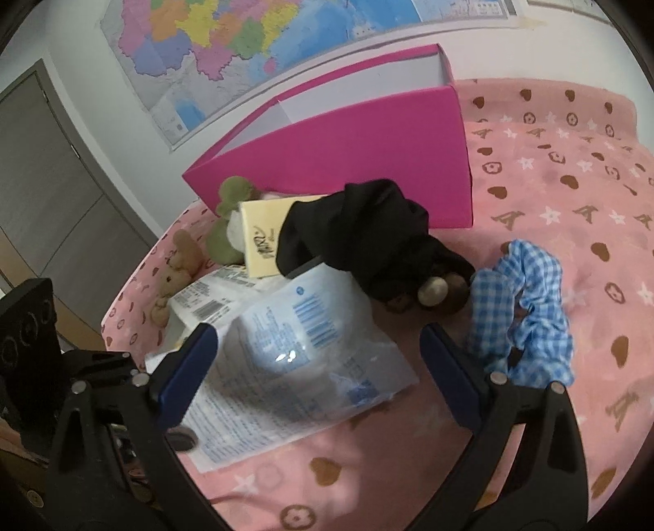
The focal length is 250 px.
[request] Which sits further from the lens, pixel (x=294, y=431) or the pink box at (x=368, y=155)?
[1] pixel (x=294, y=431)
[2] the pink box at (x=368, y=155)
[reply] 2
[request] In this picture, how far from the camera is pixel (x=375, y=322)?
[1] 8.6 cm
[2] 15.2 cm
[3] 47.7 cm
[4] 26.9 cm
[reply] 2
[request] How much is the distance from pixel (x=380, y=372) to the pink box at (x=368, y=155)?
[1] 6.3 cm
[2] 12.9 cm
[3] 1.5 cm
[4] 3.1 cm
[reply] 2
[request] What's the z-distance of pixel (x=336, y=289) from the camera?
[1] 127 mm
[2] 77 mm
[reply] 1
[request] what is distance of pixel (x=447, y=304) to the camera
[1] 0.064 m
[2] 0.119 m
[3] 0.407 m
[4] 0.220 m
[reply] 2
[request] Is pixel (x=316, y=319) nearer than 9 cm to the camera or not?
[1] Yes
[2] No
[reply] 2
